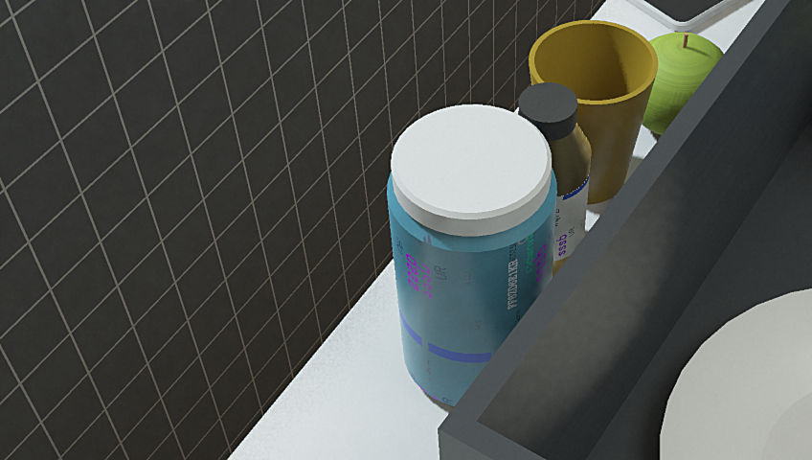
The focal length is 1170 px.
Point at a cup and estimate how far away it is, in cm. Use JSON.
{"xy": [600, 76], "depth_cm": 69.4}
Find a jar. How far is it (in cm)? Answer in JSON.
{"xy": [467, 239], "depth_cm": 51.1}
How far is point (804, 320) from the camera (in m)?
0.615
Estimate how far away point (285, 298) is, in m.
1.278
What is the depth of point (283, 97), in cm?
111.7
